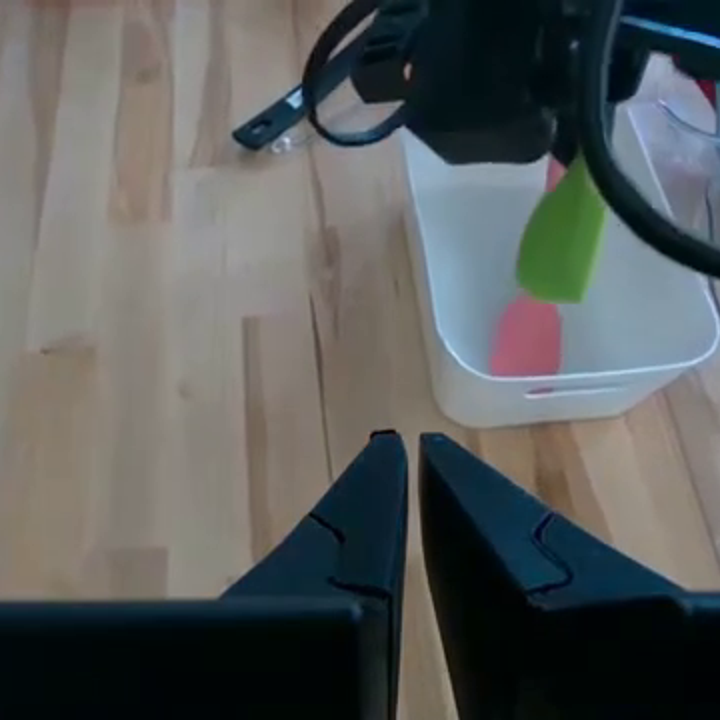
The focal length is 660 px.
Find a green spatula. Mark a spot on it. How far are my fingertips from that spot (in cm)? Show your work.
Where the fingertips would meet: at (425, 466), depth ≈ 10.9 cm
Green spatula: at (567, 221), depth ≈ 31.5 cm
Forward = object depth - fingertip depth = 31.5 - 10.9 = 20.6 cm
Right of the fingertips ≈ 8.9 cm
Down from the fingertips ≈ -8.3 cm
Distance = sqrt(forward^2 + right^2 + down^2) = sqrt(20.6^2 + 8.9^2 + (-8.3)^2) = 23.9 cm
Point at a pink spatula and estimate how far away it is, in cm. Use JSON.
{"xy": [527, 341], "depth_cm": 38.4}
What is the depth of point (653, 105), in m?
0.509
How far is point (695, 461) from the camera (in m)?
0.370
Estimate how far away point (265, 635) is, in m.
0.034
